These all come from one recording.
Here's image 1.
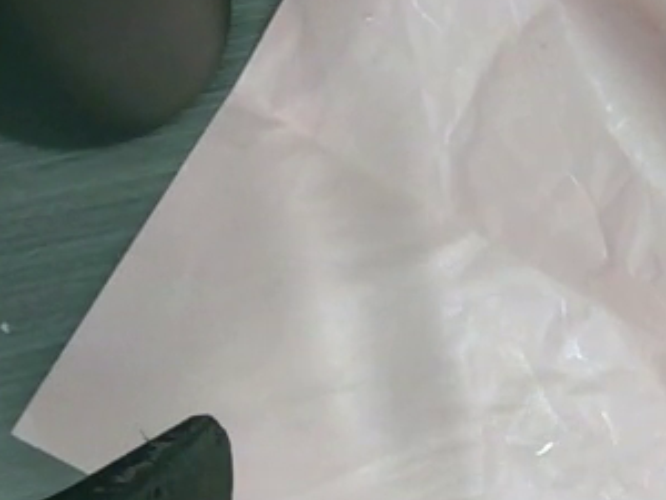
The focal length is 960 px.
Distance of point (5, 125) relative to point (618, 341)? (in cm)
21.0

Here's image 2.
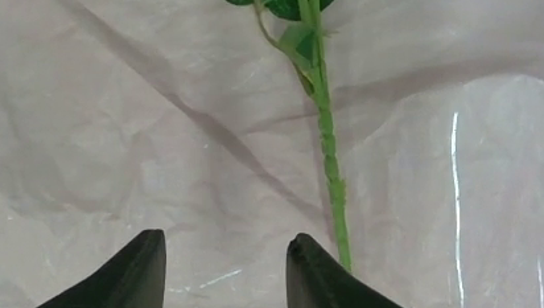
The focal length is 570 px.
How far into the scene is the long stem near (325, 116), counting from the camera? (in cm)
24.1

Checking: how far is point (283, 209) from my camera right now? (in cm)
25.2

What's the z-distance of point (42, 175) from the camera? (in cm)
25.4

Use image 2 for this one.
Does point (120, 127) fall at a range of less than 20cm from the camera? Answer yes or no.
No

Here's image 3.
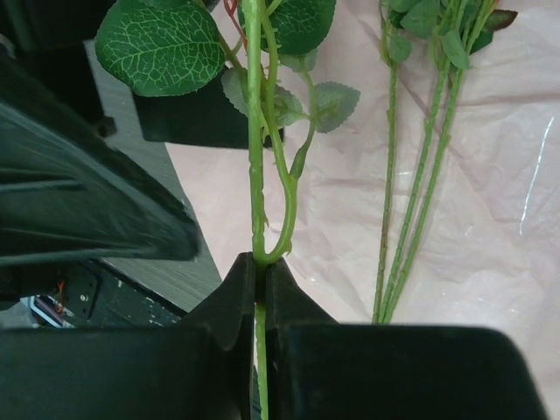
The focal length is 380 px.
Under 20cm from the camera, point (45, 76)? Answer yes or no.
Yes

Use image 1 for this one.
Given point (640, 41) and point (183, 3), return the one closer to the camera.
point (183, 3)

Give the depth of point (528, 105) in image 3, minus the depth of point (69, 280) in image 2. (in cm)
4.9

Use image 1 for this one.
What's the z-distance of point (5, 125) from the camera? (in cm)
30.8

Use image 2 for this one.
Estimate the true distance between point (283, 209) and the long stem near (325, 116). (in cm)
4.5

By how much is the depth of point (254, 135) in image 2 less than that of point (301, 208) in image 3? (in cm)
14.1

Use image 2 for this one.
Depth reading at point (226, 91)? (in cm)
25.0

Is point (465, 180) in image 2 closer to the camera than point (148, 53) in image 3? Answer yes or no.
No

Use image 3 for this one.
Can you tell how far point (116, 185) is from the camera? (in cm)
9.6

